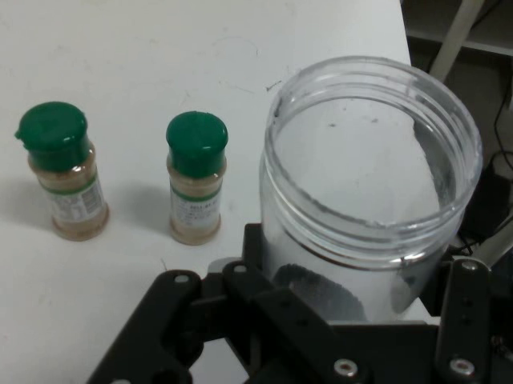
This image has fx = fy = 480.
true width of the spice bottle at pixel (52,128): 3.4 centimeters
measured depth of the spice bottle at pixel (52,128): 27.1 centimeters
